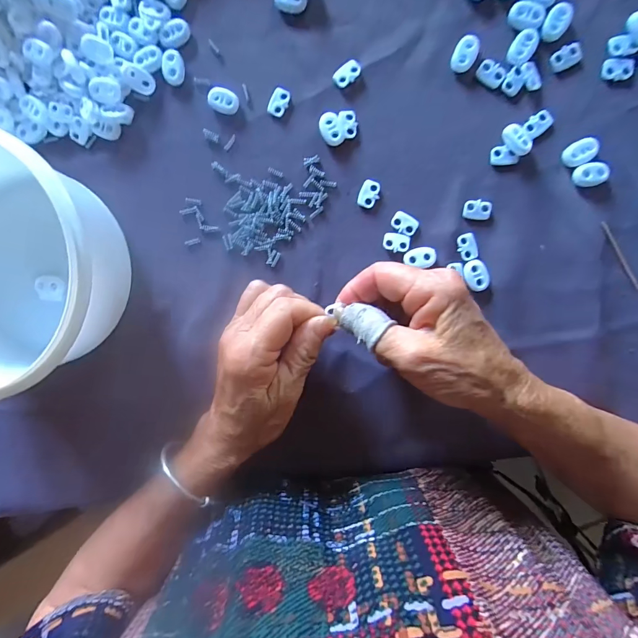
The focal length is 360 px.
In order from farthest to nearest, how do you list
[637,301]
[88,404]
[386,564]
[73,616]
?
[88,404]
[637,301]
[73,616]
[386,564]

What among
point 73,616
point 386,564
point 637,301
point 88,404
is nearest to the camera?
point 386,564

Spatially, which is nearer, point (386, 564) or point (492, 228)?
point (386, 564)

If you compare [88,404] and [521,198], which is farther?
[88,404]

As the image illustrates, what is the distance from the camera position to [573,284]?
0.843ft

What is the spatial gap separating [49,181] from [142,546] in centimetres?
24.0

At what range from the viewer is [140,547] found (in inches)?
9.83

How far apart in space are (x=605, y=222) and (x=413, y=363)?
183 mm

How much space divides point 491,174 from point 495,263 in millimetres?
63

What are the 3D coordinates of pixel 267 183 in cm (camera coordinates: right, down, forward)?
(-3.8, -10.1, 26.9)

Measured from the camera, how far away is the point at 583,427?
20.8 cm

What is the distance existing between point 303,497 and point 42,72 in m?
0.35

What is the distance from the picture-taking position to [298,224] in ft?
0.89

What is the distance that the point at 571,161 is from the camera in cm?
24.8

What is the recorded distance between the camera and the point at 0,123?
27.0 cm

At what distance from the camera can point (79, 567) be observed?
25.9 centimetres

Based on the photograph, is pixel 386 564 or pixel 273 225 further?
pixel 273 225

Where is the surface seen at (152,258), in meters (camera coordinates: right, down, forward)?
(-0.129, -0.047, 0.281)

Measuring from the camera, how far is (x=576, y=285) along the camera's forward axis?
257 millimetres

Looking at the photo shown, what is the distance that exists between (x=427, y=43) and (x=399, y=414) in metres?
0.27

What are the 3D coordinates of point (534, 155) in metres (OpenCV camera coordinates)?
(0.151, -0.114, 0.254)

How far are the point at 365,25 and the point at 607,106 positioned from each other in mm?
175

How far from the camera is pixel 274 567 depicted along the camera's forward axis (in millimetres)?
203
